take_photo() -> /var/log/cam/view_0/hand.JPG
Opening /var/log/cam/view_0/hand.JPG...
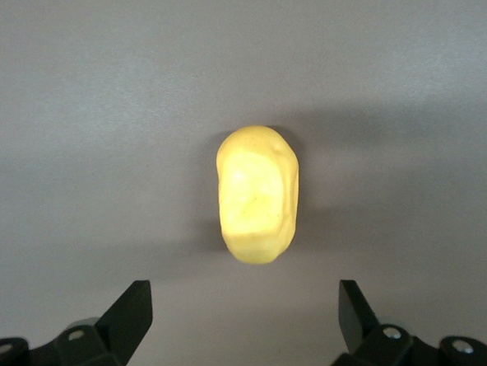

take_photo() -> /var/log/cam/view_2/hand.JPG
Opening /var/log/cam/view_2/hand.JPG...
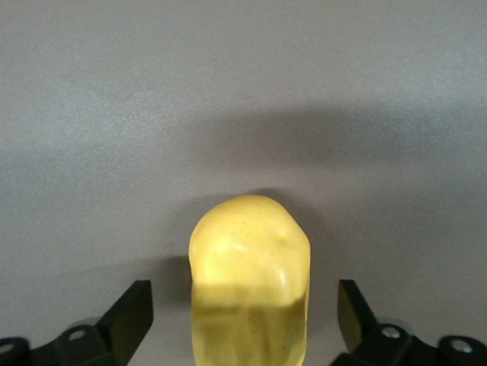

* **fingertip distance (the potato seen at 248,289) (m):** 0.037
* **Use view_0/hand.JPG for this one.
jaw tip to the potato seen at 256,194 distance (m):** 0.067
